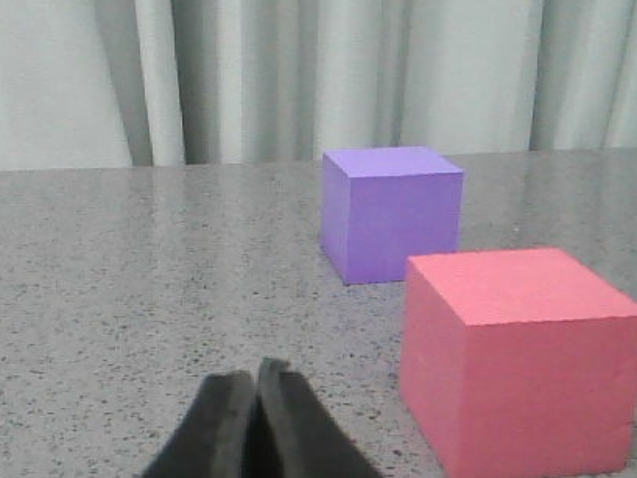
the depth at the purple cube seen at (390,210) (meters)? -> 0.400
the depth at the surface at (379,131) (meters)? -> 0.699
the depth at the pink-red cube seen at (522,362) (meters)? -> 0.244
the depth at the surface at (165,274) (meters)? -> 0.418
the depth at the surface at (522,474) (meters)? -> 0.259
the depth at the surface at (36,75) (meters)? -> 0.600
